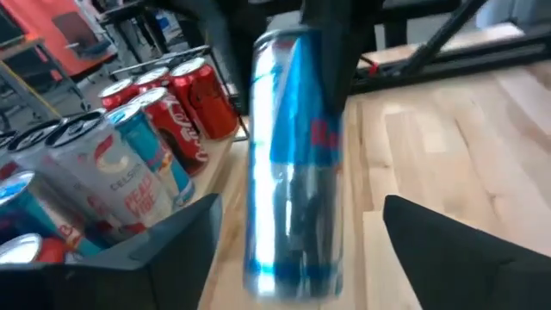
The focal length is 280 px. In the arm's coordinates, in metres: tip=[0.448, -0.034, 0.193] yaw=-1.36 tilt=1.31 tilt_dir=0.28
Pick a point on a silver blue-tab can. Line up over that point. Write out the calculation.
Silver blue-tab can: pixel (294, 249)
Spot straight below the gripper: (317, 249)
Error right in the picture ≈ -0.010 m
Error up in the picture ≈ 0.000 m
Picture right, in the arm's axes = (cos(yaw), sin(yaw)) = (cos(-1.36), sin(-1.36)) = (0.209, -0.978)
Picture up, in the arm's axes = (-sin(yaw), cos(yaw)) = (0.978, 0.209)
Move = error right · picture right + error up · picture up = -0.010 · (0.209, -0.978) + 0.000 · (0.978, 0.209) = (-0.002, 0.010) m
New position = tip + move = (0.448, -0.034) + (-0.002, 0.010) = (0.446, -0.024) m
Length of the move = √((-0.002)² + 0.010²) = 0.010 m
Lined up to begin with (within 0.02 m)? 0.010 < 0.02, so yes
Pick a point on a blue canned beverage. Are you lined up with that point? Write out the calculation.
Blue canned beverage: pixel (126, 116)
Spot straight below the gripper: (317, 249)
Error right in the picture ≈ -0.184 m
Error up in the picture ≈ 0.191 m
Picture right, in the arm's axes = (cos(yaw), sin(yaw)) = (cos(-1.36), sin(-1.36)) = (0.209, -0.978)
Picture up, in the arm's axes = (-sin(yaw), cos(yaw)) = (0.978, 0.209)
Move = error right · picture right + error up · picture up = -0.184 · (0.209, -0.978) + 0.191 · (0.978, 0.209) = (0.148, 0.220) m
New position = tip + move = (0.448, -0.034) + (0.148, 0.220) = (0.596, 0.186) m
Length of the move = √(0.148² + 0.220²) = 0.265 m
Lined up (within 0.02 m)? 0.265 ≥ 0.02, so no
